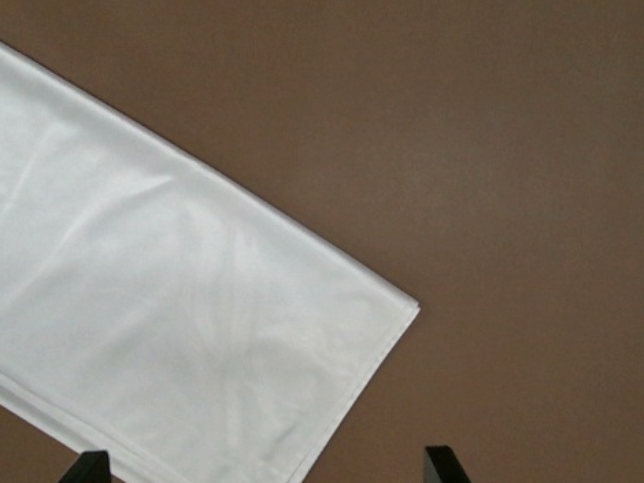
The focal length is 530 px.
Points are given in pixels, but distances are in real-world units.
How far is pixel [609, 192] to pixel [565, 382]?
Somewhere around 212 millimetres.
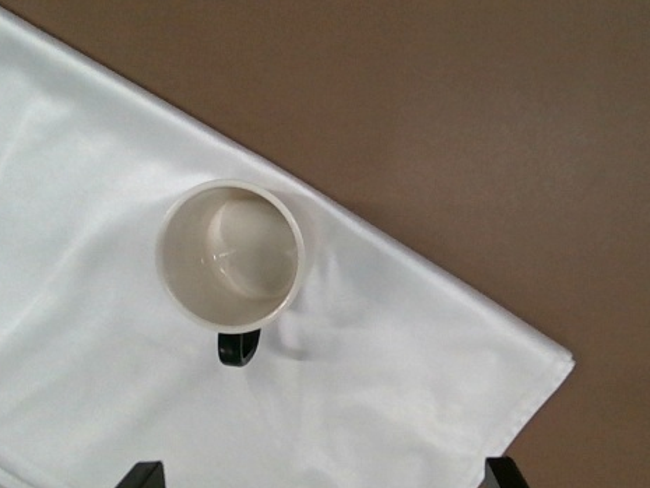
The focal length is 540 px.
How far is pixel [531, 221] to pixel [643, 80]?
Somewhere around 129 millimetres.
